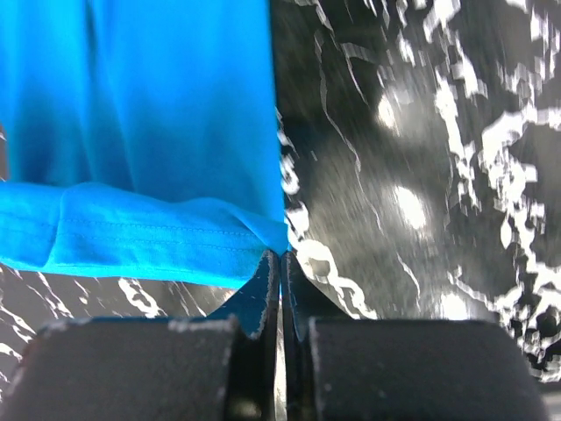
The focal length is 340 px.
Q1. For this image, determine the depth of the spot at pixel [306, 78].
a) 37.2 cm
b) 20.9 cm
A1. b

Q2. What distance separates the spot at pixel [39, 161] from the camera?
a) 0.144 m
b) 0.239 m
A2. b

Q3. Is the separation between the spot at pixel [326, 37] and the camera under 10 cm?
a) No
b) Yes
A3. a

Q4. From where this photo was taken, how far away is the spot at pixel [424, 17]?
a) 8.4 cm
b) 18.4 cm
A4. b

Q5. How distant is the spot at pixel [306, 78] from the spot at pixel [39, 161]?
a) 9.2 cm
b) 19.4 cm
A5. b

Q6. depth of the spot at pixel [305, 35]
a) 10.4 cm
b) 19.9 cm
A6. b

